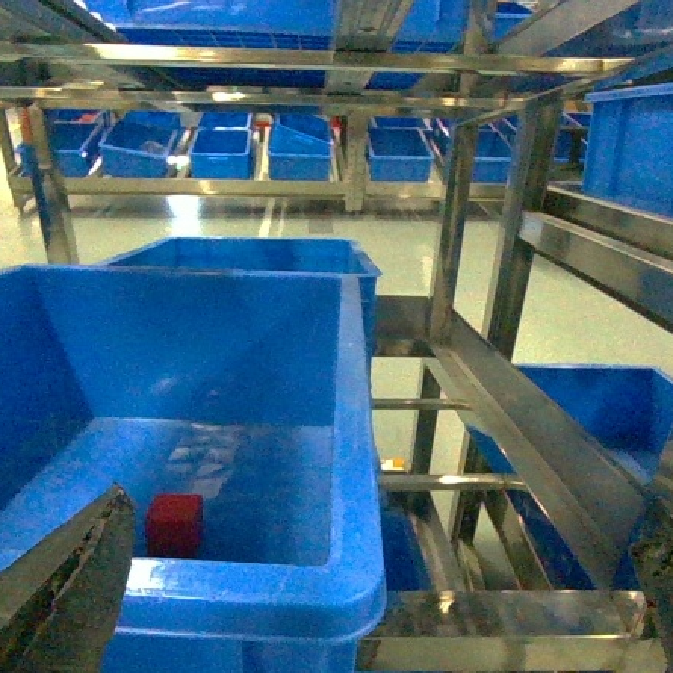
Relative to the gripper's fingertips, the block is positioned 13 cm to the left, 24 cm down and 24 cm forward.
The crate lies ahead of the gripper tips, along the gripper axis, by 5 cm.
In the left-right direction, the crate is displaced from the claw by 3 cm to the left.
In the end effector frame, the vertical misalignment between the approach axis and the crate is 7 cm down.
